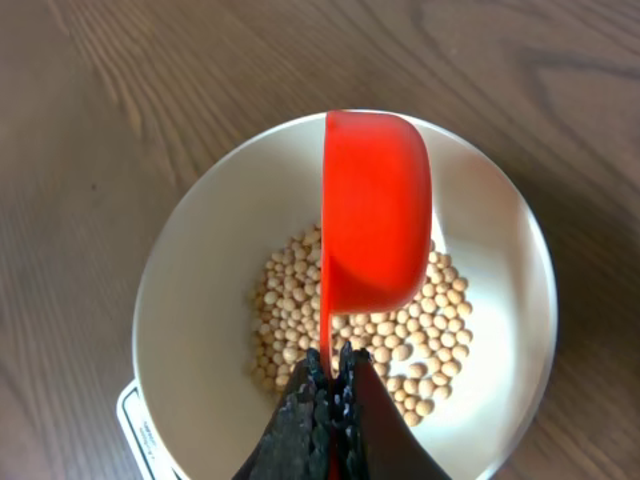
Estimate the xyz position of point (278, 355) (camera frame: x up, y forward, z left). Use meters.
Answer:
(-0.059, 0.221, 0.021)

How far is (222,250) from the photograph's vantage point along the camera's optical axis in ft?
0.725

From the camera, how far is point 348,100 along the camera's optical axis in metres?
0.332

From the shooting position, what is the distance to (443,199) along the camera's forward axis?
194 mm

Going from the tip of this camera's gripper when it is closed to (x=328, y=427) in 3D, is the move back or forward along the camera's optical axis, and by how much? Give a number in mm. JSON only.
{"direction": "back", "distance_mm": 23}

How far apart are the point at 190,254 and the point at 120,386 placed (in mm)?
142

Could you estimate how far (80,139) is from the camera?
41.4 centimetres

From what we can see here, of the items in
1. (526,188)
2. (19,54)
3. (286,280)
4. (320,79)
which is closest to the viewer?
(286,280)

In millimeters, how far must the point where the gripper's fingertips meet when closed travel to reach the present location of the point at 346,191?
46

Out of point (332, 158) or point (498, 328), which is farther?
point (498, 328)

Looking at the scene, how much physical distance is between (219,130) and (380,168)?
286 millimetres

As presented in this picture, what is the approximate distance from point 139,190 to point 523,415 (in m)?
0.329

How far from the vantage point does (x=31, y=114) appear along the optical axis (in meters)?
0.457

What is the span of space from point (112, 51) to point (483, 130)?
0.392 metres

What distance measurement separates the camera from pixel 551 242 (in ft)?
0.807

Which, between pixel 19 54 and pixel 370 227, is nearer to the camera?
pixel 370 227

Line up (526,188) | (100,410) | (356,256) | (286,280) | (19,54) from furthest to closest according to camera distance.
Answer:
1. (19,54)
2. (100,410)
3. (526,188)
4. (286,280)
5. (356,256)

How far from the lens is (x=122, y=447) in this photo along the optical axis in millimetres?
273

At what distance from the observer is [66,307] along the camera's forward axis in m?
0.336

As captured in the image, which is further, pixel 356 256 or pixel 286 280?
pixel 286 280

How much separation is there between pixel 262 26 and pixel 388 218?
1.187ft

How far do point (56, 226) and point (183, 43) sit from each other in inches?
8.31

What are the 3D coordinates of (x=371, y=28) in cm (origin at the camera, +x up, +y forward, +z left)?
(17.4, 35.4, -4.3)

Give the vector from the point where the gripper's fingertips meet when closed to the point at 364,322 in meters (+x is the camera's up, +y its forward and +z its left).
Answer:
(-0.006, 0.119, -0.022)

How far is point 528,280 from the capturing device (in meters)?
0.150

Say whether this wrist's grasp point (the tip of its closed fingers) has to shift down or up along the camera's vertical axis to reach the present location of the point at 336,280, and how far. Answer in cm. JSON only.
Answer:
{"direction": "up", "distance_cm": 2.5}

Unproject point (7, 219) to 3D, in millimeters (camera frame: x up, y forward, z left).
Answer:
(19, 401, 291)
